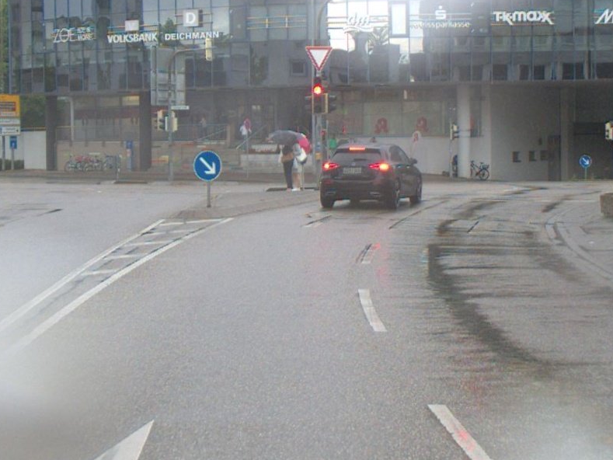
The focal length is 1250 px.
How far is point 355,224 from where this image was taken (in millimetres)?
23621

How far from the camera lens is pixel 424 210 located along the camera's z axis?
90.7 ft

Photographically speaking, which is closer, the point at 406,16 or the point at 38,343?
the point at 38,343

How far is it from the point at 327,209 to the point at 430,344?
56.4ft

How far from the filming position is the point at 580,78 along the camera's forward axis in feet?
241

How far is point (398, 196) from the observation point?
2856cm

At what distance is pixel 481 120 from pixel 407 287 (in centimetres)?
6596

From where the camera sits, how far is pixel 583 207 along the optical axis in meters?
27.6

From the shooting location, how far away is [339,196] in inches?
1127

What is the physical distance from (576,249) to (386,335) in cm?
942

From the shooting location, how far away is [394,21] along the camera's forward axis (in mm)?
73241

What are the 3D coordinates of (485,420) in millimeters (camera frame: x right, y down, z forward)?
(1035, 1048, 7382)

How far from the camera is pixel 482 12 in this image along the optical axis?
241ft

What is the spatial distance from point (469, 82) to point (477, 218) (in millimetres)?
52256

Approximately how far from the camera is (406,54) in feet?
241

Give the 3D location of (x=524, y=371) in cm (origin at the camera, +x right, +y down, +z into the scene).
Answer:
(150, 93, 877)

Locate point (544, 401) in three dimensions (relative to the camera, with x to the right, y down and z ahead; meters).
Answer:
(1.47, 1.01, 7.90)

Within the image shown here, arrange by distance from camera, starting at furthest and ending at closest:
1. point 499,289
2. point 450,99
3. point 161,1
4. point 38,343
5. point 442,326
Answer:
point 450,99, point 161,1, point 499,289, point 442,326, point 38,343

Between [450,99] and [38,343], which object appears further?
[450,99]

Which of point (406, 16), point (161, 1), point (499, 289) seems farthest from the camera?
point (406, 16)

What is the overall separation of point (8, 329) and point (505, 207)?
1987cm

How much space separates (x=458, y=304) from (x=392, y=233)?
9214mm
